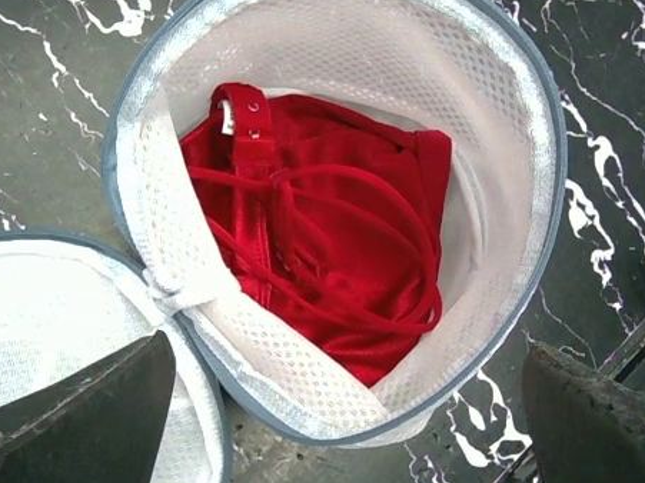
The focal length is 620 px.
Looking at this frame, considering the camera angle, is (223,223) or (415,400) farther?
(223,223)

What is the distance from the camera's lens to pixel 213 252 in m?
0.226

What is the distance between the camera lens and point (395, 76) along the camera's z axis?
25.6 cm

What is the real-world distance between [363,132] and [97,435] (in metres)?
0.208

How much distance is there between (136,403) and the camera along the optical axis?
0.414 feet

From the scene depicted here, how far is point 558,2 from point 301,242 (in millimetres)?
255

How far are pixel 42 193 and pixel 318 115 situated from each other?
0.136m

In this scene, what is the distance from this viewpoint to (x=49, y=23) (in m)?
0.313

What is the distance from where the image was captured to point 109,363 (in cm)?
12.3

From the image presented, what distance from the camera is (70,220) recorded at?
300 mm

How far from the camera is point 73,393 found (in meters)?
0.105

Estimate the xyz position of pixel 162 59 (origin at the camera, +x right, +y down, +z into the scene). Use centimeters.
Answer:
(-5.3, -6.0, 21.0)

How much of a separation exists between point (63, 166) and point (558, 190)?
227 mm

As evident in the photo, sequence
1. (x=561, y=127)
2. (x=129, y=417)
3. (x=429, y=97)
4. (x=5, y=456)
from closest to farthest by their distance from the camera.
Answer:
(x=5, y=456) → (x=129, y=417) → (x=561, y=127) → (x=429, y=97)

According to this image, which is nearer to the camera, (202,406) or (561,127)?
(561,127)

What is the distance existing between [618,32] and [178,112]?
314 millimetres

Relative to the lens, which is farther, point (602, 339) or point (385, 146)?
point (602, 339)

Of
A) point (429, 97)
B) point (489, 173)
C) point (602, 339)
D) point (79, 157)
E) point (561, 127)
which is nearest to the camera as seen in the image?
point (561, 127)

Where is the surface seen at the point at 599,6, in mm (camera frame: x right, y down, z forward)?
(184, -155, 406)

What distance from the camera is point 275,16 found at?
224mm

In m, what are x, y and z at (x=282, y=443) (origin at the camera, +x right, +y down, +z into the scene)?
(-0.020, 0.102, 0.309)

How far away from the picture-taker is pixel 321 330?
0.877ft

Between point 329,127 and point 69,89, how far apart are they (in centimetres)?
13.0
